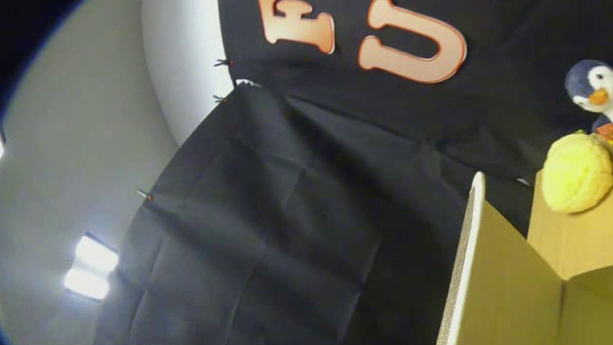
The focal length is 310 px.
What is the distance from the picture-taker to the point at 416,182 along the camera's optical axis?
42.68 inches

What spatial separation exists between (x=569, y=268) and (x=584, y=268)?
0.154 ft

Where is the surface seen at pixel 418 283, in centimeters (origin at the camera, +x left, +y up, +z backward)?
(-36.5, -42.8, -94.2)

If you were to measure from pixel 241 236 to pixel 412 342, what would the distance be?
0.743 metres

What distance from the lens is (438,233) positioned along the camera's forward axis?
1009 mm

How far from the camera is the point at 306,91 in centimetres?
132.5

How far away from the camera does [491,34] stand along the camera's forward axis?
62.7 cm

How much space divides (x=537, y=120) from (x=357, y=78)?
63.2 centimetres

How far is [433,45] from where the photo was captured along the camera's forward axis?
773 mm

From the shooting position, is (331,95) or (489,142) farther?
(331,95)

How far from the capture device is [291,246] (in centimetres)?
109.0

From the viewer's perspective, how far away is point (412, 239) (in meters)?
1.021

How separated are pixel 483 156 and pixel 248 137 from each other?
3.134ft

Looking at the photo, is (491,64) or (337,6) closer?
(491,64)

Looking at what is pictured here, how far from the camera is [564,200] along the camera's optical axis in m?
0.429

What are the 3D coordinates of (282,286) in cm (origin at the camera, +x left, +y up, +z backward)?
(10.5, -43.0, -102.1)
